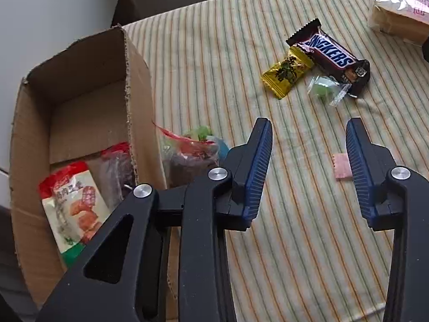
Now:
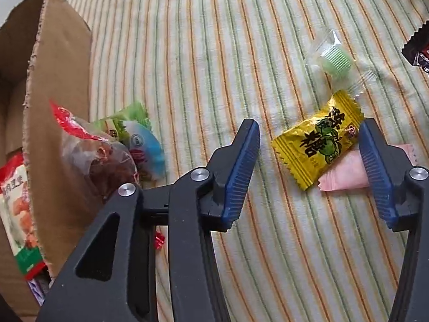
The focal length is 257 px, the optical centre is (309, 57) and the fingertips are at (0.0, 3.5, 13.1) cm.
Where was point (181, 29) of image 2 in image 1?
[233, 76]
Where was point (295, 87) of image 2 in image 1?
[306, 119]
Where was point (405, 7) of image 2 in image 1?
[385, 62]
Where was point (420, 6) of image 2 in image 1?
[396, 61]
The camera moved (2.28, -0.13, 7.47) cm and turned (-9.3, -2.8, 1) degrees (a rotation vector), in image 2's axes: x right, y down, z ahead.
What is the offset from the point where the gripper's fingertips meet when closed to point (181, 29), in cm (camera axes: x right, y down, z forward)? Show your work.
Same point in image 1: (233, 76)
Lens distortion: too large to triangulate
Depth by eye: about 13.9 cm
Right of the camera: about -7.6 cm
Down from the camera: about -1.7 cm
From the fingertips = (right, down, depth) - fingertips = (-7.6, -1.7, 13.9) - (0.0, 3.5, 13.1) = (-7.6, -5.2, 0.8) cm
Is that point where the fingertips would close? no
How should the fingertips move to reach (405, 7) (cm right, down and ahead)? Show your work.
Same point in image 1: (385, 62)
Lens distortion: too large to triangulate
Depth by eye: about 14.6 cm
Right of the camera: about 5.8 cm
Down from the camera: about -3.0 cm
From the fingertips = (right, down, depth) - fingertips = (5.8, -3.0, 14.6) - (0.0, 3.5, 13.1) = (5.8, -6.5, 1.5) cm
Is that point where the fingertips would close? no
